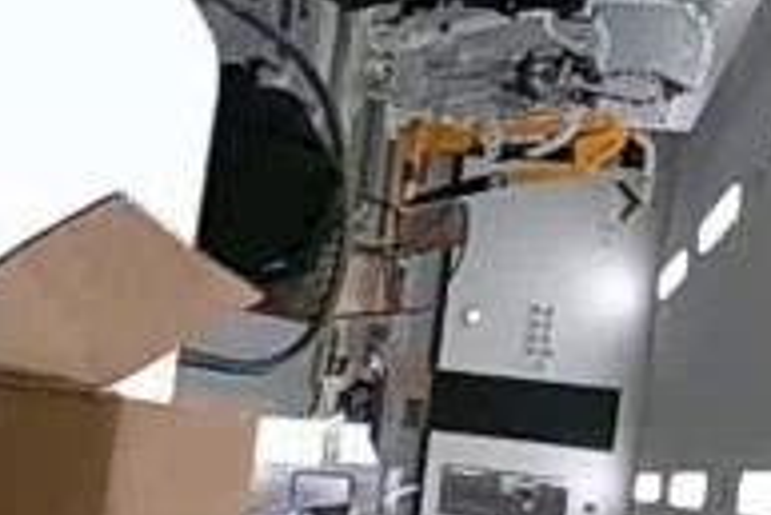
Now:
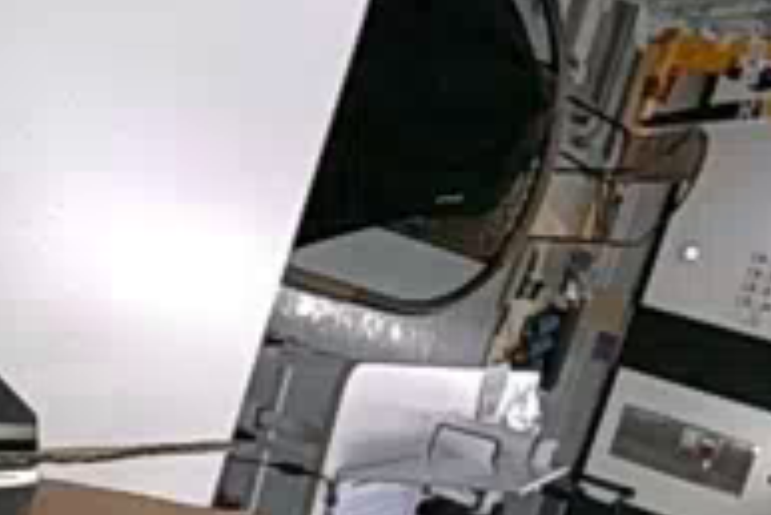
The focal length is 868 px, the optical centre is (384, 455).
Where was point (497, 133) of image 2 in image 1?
[304, 206]
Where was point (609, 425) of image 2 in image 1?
[432, 485]
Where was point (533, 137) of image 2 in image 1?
[334, 209]
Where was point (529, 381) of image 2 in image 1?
[360, 432]
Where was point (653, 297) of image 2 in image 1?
[447, 360]
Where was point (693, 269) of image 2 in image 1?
[477, 330]
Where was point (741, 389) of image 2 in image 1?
[542, 430]
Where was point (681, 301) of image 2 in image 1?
[472, 360]
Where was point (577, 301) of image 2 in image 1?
[381, 371]
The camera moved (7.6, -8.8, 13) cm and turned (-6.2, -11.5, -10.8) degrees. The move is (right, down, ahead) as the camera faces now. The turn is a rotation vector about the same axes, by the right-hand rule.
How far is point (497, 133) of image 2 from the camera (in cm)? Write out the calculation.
In image 1: (304, 206)
Lens distortion: small
Corrected for the turn = (304, 206) rotated by (6.2, 11.5, 10.8) degrees = (538, 104)
Parallax in x = 538 − 497 = 41 px
Pixels from centre = 538 − 384 = 154 px
Depth = (focal length × move right − pixels from centre × move ahead) ÷ parallax = (868 × 7.6 − 154 × 13) ÷ 41 = (6596.8 − 2002) ÷ 41 = 4594.8 ÷ 41 = 112.1 cm
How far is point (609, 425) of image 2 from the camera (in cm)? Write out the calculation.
In image 1: (432, 485)
Lens distortion: small
Corrected for the turn = (432, 485) rotated by (6.2, 11.5, 10.8) degrees = (613, 416)
Parallax in y = 416 − 425 = -9 px, too small to triangulate
Depth ≈ 962.6 cm
